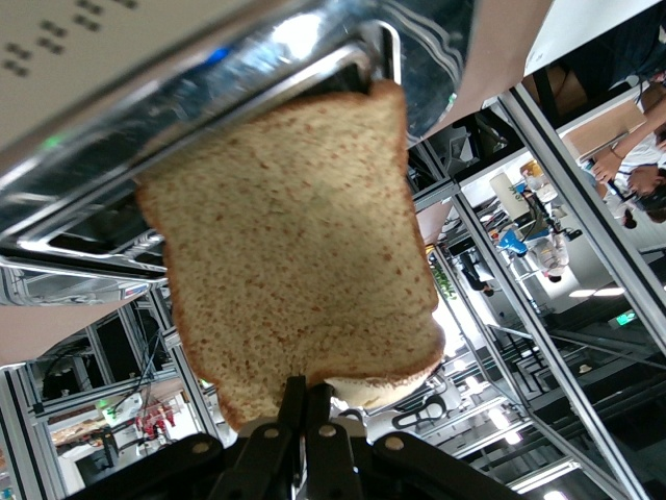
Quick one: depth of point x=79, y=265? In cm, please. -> 18.4 centimetres
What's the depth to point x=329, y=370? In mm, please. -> 146 millimetres
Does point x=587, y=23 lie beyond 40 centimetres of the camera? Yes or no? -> yes
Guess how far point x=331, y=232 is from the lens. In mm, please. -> 152 millimetres
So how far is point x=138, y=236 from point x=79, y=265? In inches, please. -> 1.1 inches
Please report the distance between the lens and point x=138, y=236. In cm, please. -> 18.7 centimetres
